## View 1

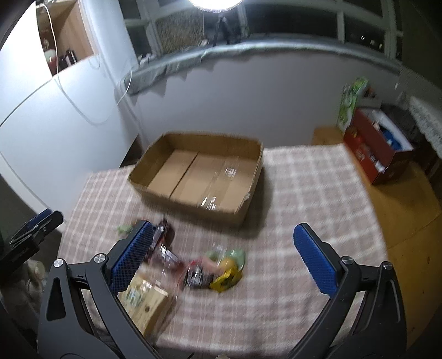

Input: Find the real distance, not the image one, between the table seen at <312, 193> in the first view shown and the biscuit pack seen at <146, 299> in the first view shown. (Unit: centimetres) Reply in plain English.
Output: The Euclidean distance from the table seen at <312, 193> in the first view shown to the biscuit pack seen at <146, 299> in the first view shown measures 35.1cm.
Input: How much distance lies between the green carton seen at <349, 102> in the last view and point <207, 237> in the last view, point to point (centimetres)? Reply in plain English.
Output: The actual distance between the green carton seen at <349, 102> in the last view and point <207, 237> in the last view is close to 83.9cm.
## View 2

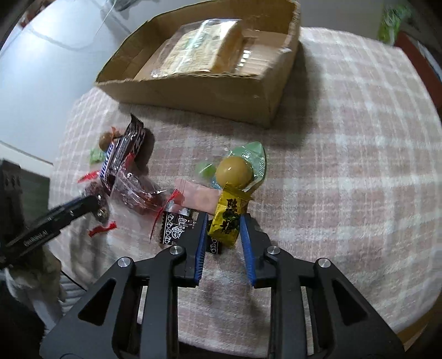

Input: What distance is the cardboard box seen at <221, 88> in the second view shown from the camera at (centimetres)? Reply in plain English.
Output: The cardboard box seen at <221, 88> in the second view shown is at a depth of 10.5cm.
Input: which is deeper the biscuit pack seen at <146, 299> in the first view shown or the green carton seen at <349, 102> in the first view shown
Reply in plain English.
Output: Of the biscuit pack seen at <146, 299> in the first view shown and the green carton seen at <349, 102> in the first view shown, the one with the larger depth is the green carton.
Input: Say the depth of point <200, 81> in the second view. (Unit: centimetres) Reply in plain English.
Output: In camera coordinates, point <200, 81> in the second view has a depth of 10.3cm.
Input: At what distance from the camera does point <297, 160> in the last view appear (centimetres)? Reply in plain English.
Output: Relative to the camera, point <297, 160> in the last view sits at a depth of 12.9cm.
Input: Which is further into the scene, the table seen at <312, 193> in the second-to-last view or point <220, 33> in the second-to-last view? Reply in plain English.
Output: Out of the table seen at <312, 193> in the second-to-last view and point <220, 33> in the second-to-last view, the one further from the camera is point <220, 33> in the second-to-last view.
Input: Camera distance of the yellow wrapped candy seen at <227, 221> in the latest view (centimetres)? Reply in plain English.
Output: The z-distance from the camera to the yellow wrapped candy seen at <227, 221> in the latest view is 11.3cm.
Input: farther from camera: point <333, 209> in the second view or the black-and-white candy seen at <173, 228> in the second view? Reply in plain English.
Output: Comparing point <333, 209> in the second view with the black-and-white candy seen at <173, 228> in the second view, the object at greater depth is the black-and-white candy seen at <173, 228> in the second view.
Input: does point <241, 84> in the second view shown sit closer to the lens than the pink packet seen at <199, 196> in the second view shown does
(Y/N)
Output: Y
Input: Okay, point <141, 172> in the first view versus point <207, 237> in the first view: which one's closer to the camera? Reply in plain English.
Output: Comparing how far point <141, 172> in the first view and point <207, 237> in the first view are from the camera, the nearer is point <207, 237> in the first view.
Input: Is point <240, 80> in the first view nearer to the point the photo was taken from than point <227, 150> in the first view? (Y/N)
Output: N
